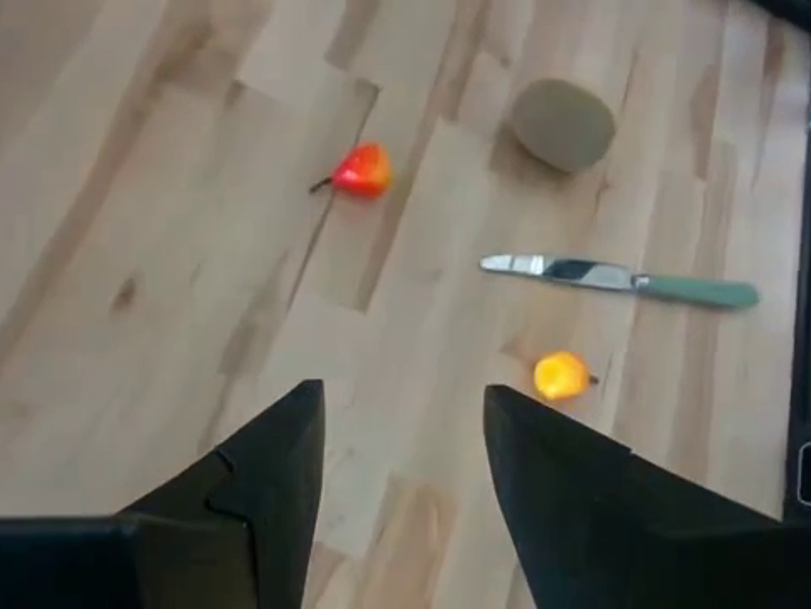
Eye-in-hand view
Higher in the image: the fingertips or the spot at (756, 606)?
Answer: the fingertips
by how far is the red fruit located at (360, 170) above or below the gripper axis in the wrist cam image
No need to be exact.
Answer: 22 millimetres up
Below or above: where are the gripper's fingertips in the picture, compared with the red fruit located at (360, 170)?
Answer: below
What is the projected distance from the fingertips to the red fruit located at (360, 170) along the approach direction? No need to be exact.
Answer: 242 millimetres
